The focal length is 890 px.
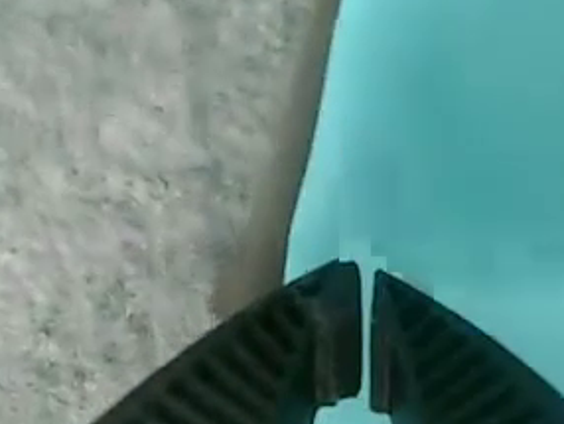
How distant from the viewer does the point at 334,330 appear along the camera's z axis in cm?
12.2

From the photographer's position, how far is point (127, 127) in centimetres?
15.2

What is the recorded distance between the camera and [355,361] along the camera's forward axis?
129mm

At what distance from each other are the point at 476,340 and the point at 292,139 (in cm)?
4.7

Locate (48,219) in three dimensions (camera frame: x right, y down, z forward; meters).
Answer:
(-0.041, 0.001, 0.170)

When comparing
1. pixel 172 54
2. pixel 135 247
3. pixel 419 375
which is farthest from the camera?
pixel 135 247

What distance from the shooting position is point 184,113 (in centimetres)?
14.7

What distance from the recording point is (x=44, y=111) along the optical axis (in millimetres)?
154

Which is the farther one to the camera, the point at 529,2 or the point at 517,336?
the point at 517,336

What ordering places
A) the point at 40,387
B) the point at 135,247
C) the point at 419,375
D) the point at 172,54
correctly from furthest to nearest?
the point at 40,387, the point at 135,247, the point at 172,54, the point at 419,375

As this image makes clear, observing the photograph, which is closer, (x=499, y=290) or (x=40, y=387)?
(x=499, y=290)

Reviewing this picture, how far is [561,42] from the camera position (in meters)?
0.124

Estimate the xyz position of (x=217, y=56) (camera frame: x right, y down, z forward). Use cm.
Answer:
(-1.0, -2.4, 13.8)

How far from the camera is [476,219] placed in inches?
5.48

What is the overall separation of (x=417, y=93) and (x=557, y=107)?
0.022 meters

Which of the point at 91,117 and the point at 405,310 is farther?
the point at 91,117

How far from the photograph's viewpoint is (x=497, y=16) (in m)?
0.123

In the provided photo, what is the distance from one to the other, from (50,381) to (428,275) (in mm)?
91

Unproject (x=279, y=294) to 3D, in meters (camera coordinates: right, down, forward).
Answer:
(0.000, 0.012, 0.127)

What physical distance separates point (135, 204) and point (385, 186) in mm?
46

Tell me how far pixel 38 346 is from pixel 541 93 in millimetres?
116

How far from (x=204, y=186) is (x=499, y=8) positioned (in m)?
0.060

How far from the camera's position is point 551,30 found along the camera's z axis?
123 mm
